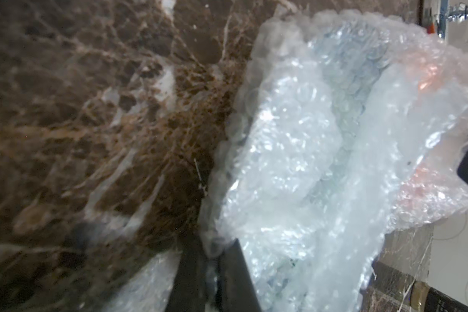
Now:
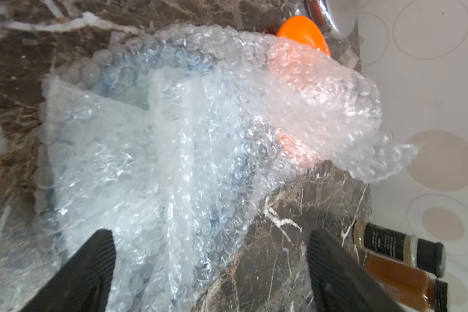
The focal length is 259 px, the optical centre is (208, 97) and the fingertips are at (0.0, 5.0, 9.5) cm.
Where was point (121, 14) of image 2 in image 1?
out of view
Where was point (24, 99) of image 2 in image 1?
[199, 55]
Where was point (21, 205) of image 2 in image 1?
[173, 177]
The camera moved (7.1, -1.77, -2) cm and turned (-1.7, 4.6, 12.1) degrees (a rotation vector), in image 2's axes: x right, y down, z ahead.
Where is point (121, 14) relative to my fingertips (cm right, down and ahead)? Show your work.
Match in image 1: out of view, so can't triangulate
Depth: about 15.6 cm
Right of the camera: about -5.3 cm
Down from the camera: about -4.7 cm
From the fingertips = (right, down, depth) - fingertips = (-5.3, -4.7, 15.6) - (0.0, 5.0, 9.5) = (-5.3, -9.7, 6.1) cm
Would closing now pinch that exact spot? no
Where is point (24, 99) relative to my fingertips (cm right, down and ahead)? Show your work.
Match in image 1: (199, 55)
Lens distortion: small
Without the rotation = (199, 55) rotated by (1.7, -4.6, -12.1) degrees = (169, 52)
Parallax in x = 169 - 24 = 145 px
Pixels from centre = 169 - 208 = -39 px
Depth = (focal length * move right - pixels from centre * move ahead) / parallax = (259 * 7.1 - (-39) * (-2)) / 145 = (1838.9 - 78) / 145 = 1760.9 / 145 = 12.1 cm
Right of the camera = (x - centre x) * depth / focal length = (24 - 208) * 12.1 / 259 = -8.6 cm
Down from the camera = (y - centre y) * depth / focal length = (99 - 97) * 12.1 / 259 = 0.1 cm
From the fingertips = (right, down, depth) - fingertips = (-8.6, 0.1, 12.1) - (0.0, 5.0, 9.5) = (-8.6, -4.9, 2.6) cm
Would closing now pinch that exact spot? no
